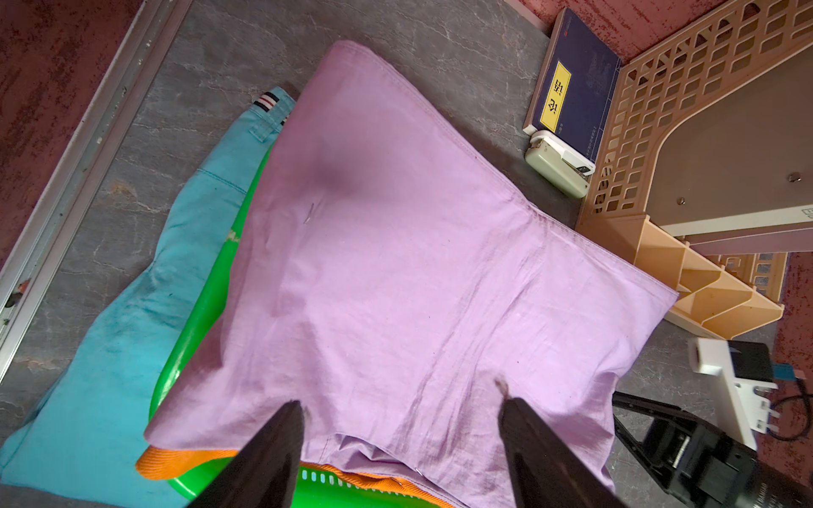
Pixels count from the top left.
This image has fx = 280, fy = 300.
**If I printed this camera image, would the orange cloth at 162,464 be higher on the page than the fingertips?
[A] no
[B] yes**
[A] no

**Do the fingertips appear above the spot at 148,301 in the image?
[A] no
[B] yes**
[A] no

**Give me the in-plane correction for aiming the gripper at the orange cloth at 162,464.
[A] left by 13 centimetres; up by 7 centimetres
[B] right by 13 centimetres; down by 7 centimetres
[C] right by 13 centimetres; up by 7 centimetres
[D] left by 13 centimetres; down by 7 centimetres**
[D] left by 13 centimetres; down by 7 centimetres

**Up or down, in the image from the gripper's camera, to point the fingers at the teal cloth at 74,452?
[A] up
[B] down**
[B] down

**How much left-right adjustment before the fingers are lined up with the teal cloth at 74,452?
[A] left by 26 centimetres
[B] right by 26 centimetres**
[A] left by 26 centimetres

